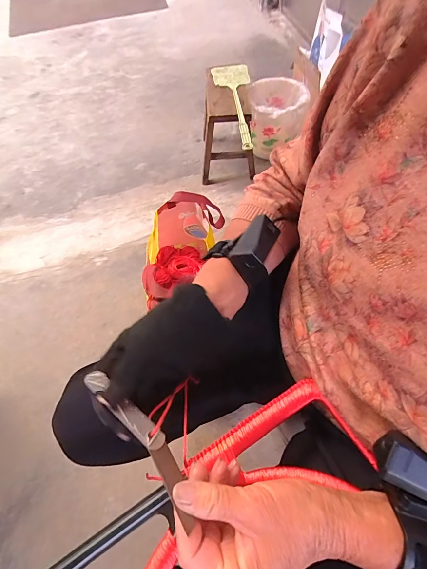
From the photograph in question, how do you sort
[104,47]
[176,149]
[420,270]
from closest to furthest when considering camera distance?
[420,270] < [176,149] < [104,47]

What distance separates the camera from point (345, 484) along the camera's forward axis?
11.40 inches

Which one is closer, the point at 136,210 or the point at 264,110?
the point at 264,110

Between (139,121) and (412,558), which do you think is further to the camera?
(139,121)

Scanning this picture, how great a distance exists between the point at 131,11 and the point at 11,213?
128.0 cm

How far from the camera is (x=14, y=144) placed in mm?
1438

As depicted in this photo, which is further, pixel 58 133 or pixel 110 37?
pixel 110 37

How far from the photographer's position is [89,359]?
2.990 feet

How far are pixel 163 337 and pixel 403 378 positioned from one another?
0.648 ft

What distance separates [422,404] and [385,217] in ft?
0.450

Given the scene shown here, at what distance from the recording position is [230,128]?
4.267 ft

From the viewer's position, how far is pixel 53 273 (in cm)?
107.5

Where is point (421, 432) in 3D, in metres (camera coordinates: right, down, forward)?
(0.155, 0.111, 0.236)

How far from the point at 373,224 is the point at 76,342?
91.1cm

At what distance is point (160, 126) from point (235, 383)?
4.310ft

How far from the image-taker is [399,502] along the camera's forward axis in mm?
236

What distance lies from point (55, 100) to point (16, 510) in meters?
1.684

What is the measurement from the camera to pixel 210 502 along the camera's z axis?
0.733 ft

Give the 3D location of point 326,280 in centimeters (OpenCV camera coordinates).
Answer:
(9.8, -0.3, 27.3)

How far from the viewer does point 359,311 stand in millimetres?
253

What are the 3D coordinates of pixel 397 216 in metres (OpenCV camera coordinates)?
(0.126, -0.047, 0.217)

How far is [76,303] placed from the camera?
3.303 ft

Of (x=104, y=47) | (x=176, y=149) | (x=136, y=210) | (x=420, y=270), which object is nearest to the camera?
(x=420, y=270)
